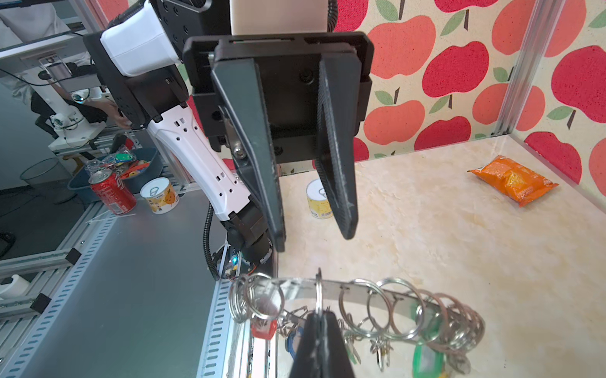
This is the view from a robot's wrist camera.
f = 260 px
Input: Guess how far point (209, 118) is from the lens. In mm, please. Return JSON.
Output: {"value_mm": 152}
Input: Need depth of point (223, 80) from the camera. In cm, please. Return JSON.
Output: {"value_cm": 11.5}
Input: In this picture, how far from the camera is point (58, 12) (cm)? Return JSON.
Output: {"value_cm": 69.2}
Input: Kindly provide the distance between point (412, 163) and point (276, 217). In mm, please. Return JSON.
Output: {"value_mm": 706}
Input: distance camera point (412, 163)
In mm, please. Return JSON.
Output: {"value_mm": 720}
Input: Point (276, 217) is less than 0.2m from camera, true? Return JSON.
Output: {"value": true}
